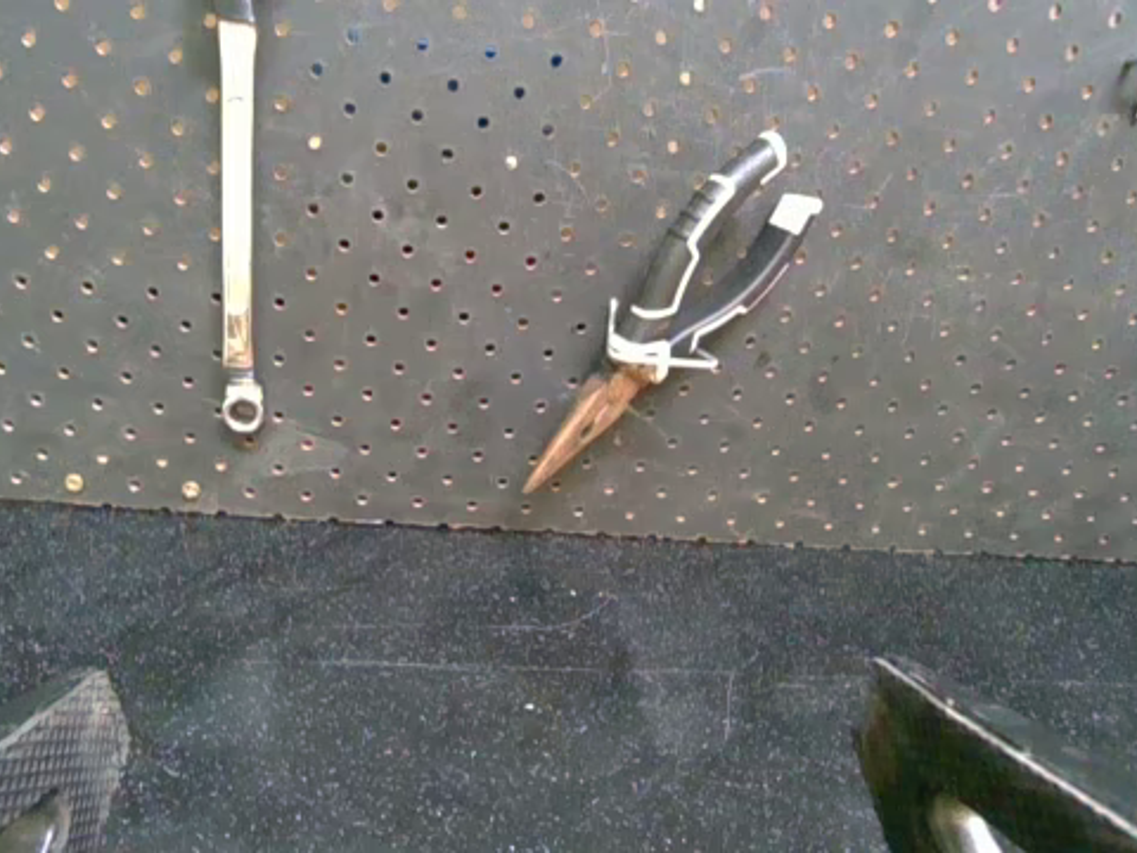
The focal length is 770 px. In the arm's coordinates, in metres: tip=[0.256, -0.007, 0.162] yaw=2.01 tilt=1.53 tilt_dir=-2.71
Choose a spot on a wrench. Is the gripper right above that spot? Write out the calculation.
Wrench: at (252, 415)
Going straight down, the gripper lands: below the picture
Error right in the picture ~ -0.094 m
Error up in the picture ~ 0.238 m
Picture right, in the arm's axes = (cos(yaw), sin(yaw)) = (cos(2.01), sin(2.01)) = (-0.425, 0.905)
Picture up, in the arm's axes = (-sin(yaw), cos(yaw)) = (-0.905, -0.425)
Move = error right * picture right + error up * picture up = -0.094 * (-0.425, 0.905) + 0.238 * (-0.905, -0.425) = (-0.175, -0.186) m
New position = tip + move = (0.256, -0.007) + (-0.175, -0.186) = (0.081, -0.193) m
Length of the move = sqrt((-0.175)**2 + (-0.186)**2) = 0.255 m
Lined up (within 0.02 m)? 0.255 >= 0.02, so no
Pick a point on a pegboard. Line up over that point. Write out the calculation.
Pegboard: at (967, 399)
Going straight down, the gripper lands: below the picture
Error right in the picture ~ 0.240 m
Error up in the picture ~ 0.266 m
Picture right, in the arm's axes = (cos(yaw), sin(yaw)) = (cos(2.01), sin(2.01)) = (-0.425, 0.905)
Picture up, in the arm's axes = (-sin(yaw), cos(yaw)) = (-0.905, -0.425)
Move = error right * picture right + error up * picture up = 0.240 * (-0.425, 0.905) + 0.266 * (-0.905, -0.425) = (-0.343, 0.104) m
New position = tip + move = (0.256, -0.007) + (-0.343, 0.104) = (-0.087, 0.097) m
Length of the move = sqrt((-0.343)**2 + 0.104**2) = 0.358 m
Lined up to begin with (within 0.02 m)? 0.358 >= 0.02, so no
